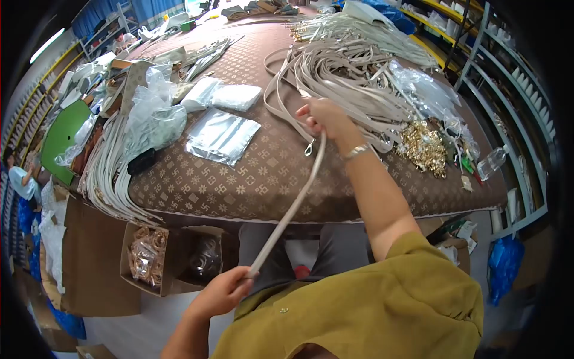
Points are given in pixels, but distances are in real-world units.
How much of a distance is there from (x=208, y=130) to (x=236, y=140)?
10.7cm

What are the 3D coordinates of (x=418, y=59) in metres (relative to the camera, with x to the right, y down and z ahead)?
(0.909, -0.815, 0.738)

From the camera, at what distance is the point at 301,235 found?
103.5 centimetres

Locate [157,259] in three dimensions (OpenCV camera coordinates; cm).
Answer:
(-57.5, 36.0, 67.1)

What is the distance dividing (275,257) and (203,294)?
23.9cm

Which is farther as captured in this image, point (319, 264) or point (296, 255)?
point (296, 255)

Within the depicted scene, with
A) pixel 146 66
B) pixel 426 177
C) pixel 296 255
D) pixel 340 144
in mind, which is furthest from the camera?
pixel 296 255

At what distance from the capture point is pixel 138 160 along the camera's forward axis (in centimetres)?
43.4

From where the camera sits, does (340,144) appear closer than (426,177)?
Yes

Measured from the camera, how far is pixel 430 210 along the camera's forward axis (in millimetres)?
387

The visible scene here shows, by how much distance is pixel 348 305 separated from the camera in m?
0.190

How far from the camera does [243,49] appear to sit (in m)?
0.743

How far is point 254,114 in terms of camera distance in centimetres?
49.6

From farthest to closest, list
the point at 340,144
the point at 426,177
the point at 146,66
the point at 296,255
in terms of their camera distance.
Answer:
the point at 296,255 > the point at 146,66 > the point at 426,177 > the point at 340,144

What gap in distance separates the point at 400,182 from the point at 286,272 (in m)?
0.389

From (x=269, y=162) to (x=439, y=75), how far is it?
1334mm

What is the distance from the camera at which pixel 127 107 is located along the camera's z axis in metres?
0.443

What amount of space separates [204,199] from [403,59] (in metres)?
1.298

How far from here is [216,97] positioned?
19.62 inches

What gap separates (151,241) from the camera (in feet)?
2.307

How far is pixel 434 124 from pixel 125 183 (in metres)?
1.070

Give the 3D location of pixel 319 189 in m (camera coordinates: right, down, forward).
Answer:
(0.083, 0.014, 0.386)
